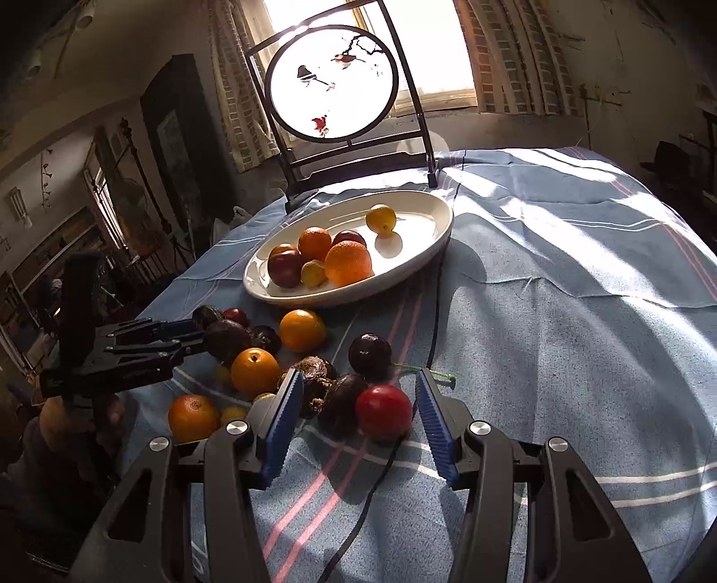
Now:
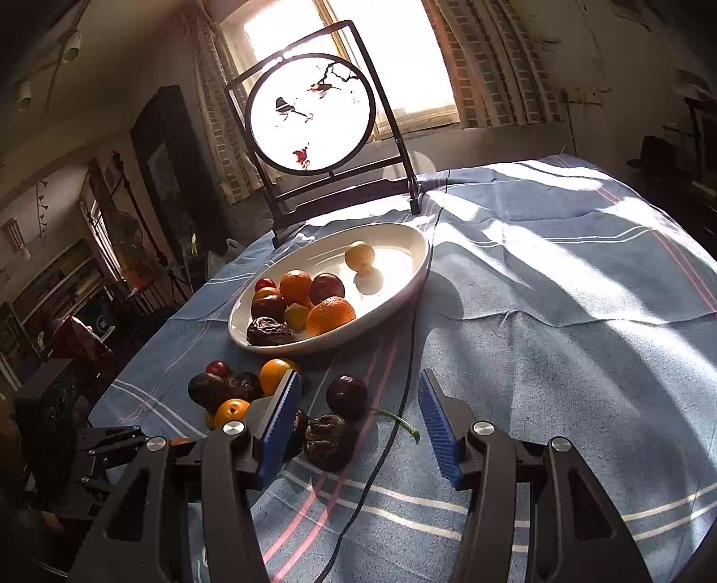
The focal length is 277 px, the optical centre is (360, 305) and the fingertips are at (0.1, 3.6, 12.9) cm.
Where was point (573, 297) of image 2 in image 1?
[590, 272]
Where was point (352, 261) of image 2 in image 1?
[374, 223]
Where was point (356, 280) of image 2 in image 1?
[377, 242]
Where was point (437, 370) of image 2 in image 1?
[466, 324]
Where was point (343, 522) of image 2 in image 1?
[373, 478]
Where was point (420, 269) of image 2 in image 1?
[444, 233]
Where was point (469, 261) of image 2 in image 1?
[490, 231]
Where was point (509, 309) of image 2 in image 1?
[531, 276]
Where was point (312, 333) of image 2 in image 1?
[334, 286]
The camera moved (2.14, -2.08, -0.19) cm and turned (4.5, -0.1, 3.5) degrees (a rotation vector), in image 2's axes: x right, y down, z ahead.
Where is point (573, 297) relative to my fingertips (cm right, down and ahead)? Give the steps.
Same point in image 1: (590, 272)
Lens distortion: too large to triangulate
Depth by eye ≈ 19.0 cm
Right of the camera ≈ 18.8 cm
Down from the camera ≈ -0.7 cm
From the fingertips = (right, down, depth) − fingertips = (18.8, -0.7, 19.0) − (0.1, 3.6, 12.9) = (18.7, -4.3, 6.1) cm
Is that point where the fingertips would close? no
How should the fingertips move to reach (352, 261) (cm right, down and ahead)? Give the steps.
Same point in image 1: (374, 223)
Lens distortion: small
With the camera's turn undone = (374, 223) rotated by (-4.5, 0.1, -3.5) degrees = (370, 245)
Disparity in x = 370 − 352 = 18 px
Pixels from centre = 370 − 360 = 10 px
Depth = (focal length × move right − pixels from centre × move ahead) ÷ disparity = (277 × 2.14 − 10 × (-0.19)) ÷ 18 = (592.78 − (-1.9)) ÷ 18 = 594.68 ÷ 18 = 33.0 cm
Right of the camera = (x − centre x) × depth ÷ focal length = (352 − 360) × 33.0 ÷ 277 = -1.0 cm
Down from the camera = (y − centre y) × depth ÷ focal length = (261 − 305) × 33.0 ÷ 277 = -5.2 cm
From the fingertips = (right, down, depth) − fingertips = (-1.0, -5.2, 33.0) − (0.1, 3.6, 12.9) = (-1.1, -8.8, 20.1) cm
Is that point where the fingertips would close? no
